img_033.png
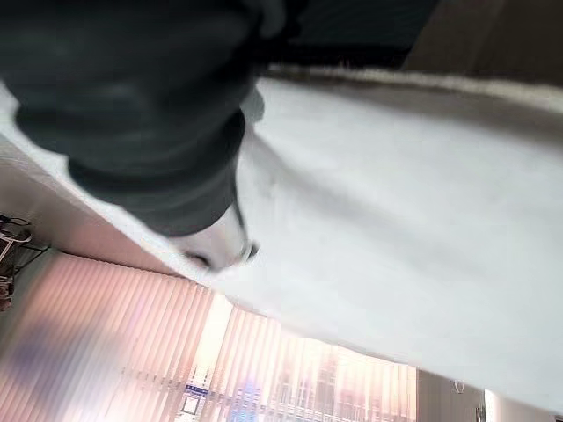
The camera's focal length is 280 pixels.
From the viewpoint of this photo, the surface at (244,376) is 1.49 metres away.
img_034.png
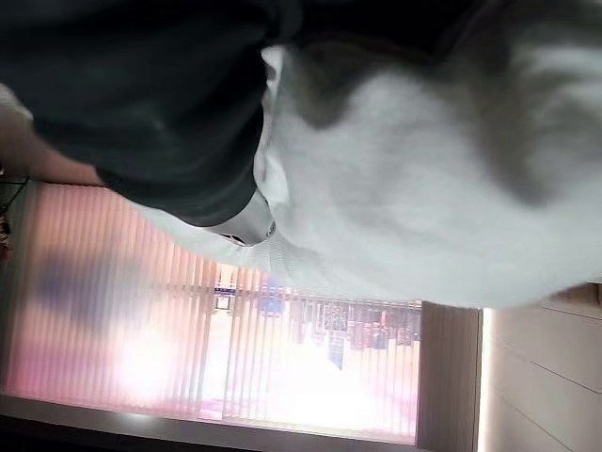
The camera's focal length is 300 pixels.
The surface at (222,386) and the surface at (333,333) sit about 0.75 metres from each other.
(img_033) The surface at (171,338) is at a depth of 1.55 metres.
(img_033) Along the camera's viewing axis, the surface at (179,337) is 1.56 metres out.
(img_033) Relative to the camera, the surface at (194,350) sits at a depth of 1.53 metres.
